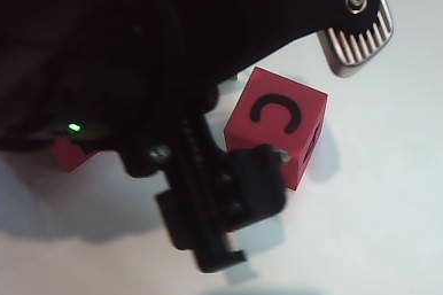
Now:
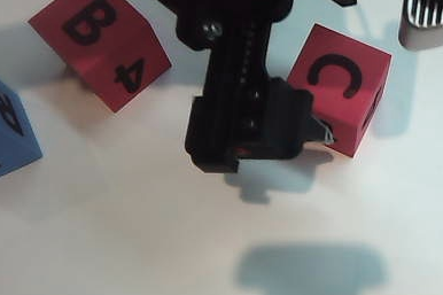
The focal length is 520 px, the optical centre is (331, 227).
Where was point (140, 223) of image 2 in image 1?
[86, 284]
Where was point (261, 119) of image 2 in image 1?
moved
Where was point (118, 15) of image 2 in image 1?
hidden
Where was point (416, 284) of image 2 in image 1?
out of view
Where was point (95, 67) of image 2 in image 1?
hidden
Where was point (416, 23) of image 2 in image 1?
moved
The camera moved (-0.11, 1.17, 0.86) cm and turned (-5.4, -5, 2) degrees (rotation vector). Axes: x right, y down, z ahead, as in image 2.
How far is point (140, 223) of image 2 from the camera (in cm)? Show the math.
Same point in image 1: (86, 284)
Lens distortion: small
Corrected for the turn = (86, 284) rotated by (5.4, 5, -2) degrees = (142, 241)
Parallax in y = 241 - 223 = 18 px
Pixels from centre = 241 - 227 = 14 px
Depth = (focal length × move down - pixels from centre × move ahead) / parallax = (520 × 1.17 - 14 × 0.86) / 18 = (608.4 - 12.04) / 18 = 596.36 / 18 = 33.1 cm
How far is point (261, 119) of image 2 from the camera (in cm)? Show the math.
Same point in image 1: it moved, so can't triangulate
Depth by eye ≈ 20.4 cm
